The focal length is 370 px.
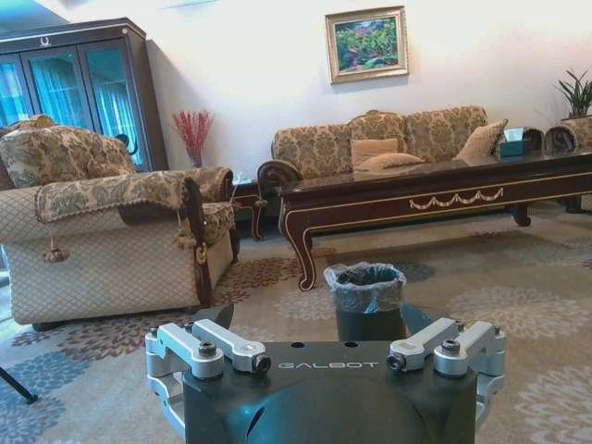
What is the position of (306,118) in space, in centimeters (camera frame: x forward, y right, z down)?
(375.9, 8.6, -111.3)

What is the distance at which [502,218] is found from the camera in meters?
2.801

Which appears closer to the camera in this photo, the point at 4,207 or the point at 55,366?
the point at 55,366

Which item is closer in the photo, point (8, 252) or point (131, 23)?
point (8, 252)

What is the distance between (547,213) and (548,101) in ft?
5.408

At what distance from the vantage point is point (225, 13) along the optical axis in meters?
3.583

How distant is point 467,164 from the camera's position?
6.080 feet

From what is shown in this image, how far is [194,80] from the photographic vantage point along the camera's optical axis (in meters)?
3.694

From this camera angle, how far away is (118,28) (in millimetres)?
3184

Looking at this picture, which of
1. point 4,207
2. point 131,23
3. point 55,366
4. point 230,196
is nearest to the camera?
point 55,366

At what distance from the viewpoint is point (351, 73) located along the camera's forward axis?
3676 mm

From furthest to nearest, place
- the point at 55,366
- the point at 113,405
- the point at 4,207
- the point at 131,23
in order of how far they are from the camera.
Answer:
the point at 131,23 → the point at 4,207 → the point at 55,366 → the point at 113,405

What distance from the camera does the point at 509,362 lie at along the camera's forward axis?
1036 mm

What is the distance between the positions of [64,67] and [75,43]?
0.827 feet

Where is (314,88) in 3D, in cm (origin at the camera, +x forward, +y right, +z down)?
(370.5, 16.1, -141.0)

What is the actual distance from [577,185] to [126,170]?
241.9 centimetres

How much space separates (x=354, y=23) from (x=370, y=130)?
3.611 feet

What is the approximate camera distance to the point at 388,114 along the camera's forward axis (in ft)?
11.665

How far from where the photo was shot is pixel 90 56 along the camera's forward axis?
3292 mm

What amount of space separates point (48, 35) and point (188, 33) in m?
1.214

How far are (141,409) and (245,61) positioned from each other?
3.414 meters

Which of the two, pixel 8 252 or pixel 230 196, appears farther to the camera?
pixel 230 196

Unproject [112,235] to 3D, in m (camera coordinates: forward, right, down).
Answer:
(1.600, -0.820, 0.038)
